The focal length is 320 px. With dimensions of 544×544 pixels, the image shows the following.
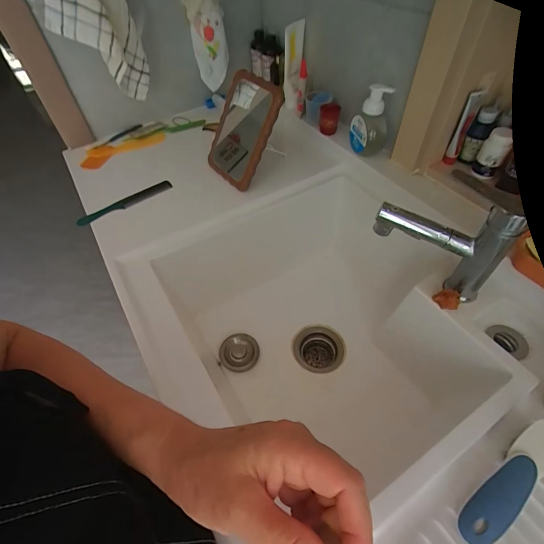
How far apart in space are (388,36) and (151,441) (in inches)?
35.41

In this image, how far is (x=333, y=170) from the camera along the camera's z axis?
73.6cm

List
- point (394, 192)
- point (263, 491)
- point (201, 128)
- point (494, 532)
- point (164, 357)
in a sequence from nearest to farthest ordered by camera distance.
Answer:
point (263, 491)
point (494, 532)
point (164, 357)
point (394, 192)
point (201, 128)

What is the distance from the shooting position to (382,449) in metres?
0.64

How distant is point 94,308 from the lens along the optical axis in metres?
1.80

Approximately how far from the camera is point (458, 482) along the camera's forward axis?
1.231ft

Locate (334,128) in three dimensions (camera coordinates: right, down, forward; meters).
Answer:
(0.147, -0.338, 0.752)

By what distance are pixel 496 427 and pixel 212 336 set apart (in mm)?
583

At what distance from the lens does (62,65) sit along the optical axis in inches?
27.76

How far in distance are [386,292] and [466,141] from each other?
0.36m

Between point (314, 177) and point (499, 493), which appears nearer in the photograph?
point (499, 493)

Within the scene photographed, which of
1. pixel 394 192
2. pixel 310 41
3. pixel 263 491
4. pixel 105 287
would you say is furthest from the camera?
pixel 105 287

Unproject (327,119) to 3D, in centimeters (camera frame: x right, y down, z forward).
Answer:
(12.8, -34.9, 73.2)

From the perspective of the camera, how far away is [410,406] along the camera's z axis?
0.64m

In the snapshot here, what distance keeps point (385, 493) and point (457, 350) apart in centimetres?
25.8

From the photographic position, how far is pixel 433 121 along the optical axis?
1.912 ft

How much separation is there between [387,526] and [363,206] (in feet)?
1.79

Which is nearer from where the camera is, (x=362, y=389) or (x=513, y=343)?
(x=513, y=343)

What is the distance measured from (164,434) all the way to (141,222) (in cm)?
52.4

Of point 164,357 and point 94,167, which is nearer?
point 164,357

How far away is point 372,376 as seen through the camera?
67.6cm

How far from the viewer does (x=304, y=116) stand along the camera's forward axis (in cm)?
81.6

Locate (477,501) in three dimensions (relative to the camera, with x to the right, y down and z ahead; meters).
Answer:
(0.222, 0.248, 0.346)
